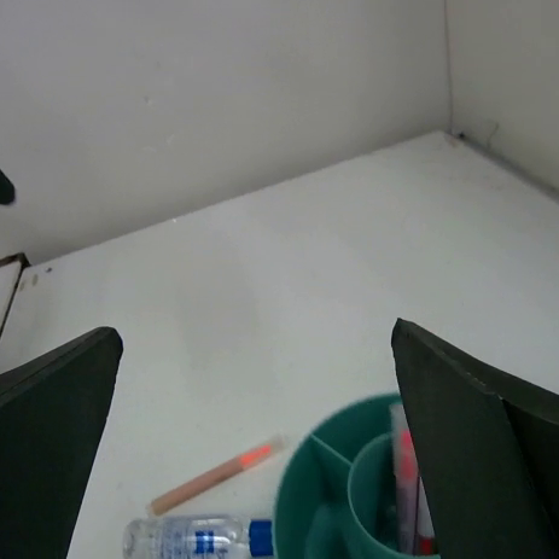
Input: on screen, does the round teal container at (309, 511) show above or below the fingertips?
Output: Below.
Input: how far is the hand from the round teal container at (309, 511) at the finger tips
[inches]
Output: Roughly 8.3 inches.
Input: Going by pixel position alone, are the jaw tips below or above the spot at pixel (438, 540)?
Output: Above.
